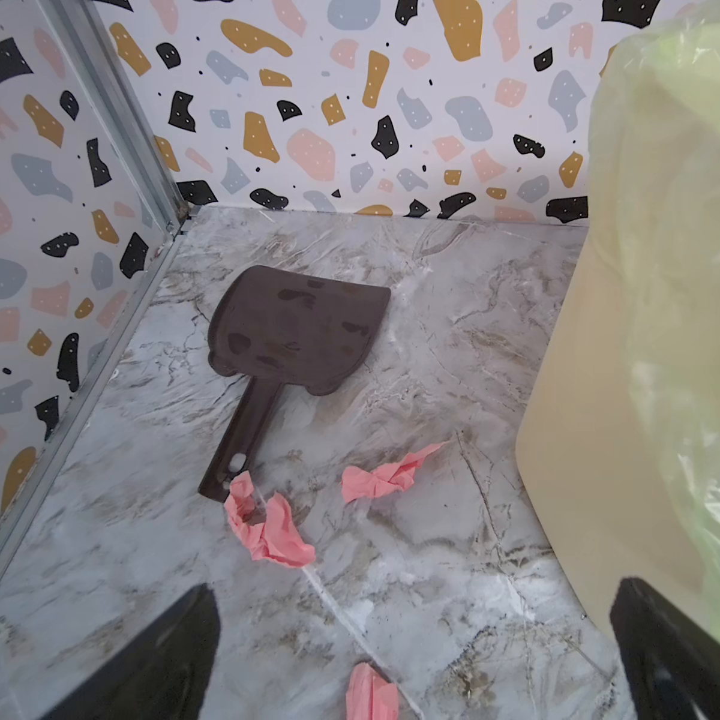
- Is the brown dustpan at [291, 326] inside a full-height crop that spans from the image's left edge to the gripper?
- Yes.
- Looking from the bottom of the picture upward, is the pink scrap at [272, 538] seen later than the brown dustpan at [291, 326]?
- No.
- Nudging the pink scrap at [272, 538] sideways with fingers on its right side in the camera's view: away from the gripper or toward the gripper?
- Away from the gripper.
